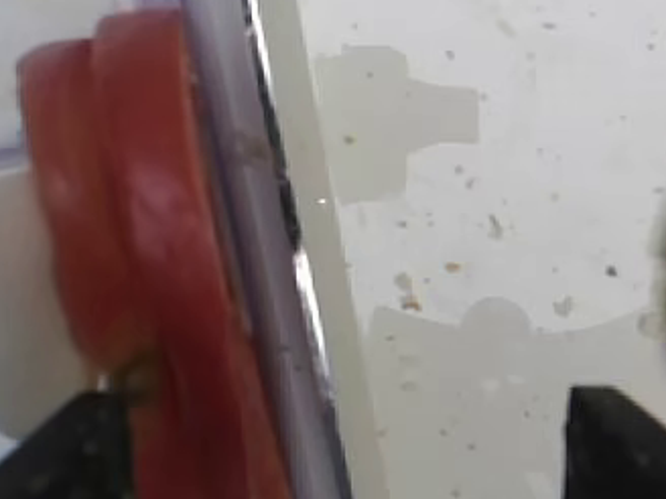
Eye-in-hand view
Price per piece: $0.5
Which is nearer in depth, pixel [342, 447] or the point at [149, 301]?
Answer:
I'd say the point at [149, 301].
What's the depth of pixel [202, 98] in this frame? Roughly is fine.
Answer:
Looks like 193 mm.
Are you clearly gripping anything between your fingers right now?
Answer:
No, nothing is clearly gripped
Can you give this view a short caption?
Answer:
Close-up beside a speckled pale surface
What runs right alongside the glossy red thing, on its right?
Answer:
A greyish-purple strip with a shiny edge
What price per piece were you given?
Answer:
$0.5
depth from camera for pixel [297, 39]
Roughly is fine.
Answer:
Maybe 189 mm.
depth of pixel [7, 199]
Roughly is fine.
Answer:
Maybe 144 mm.
